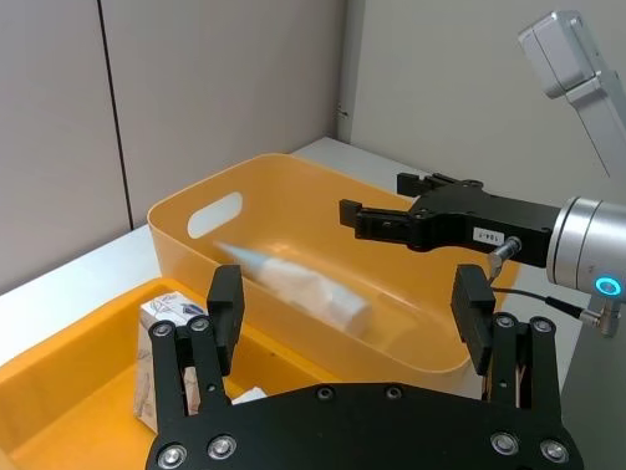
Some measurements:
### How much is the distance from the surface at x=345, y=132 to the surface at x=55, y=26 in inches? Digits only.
22.3

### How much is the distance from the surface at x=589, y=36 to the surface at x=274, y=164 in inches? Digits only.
13.4

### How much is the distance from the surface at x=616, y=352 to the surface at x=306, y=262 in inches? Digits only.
20.8

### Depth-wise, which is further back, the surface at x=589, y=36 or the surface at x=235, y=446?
surface at x=589, y=36

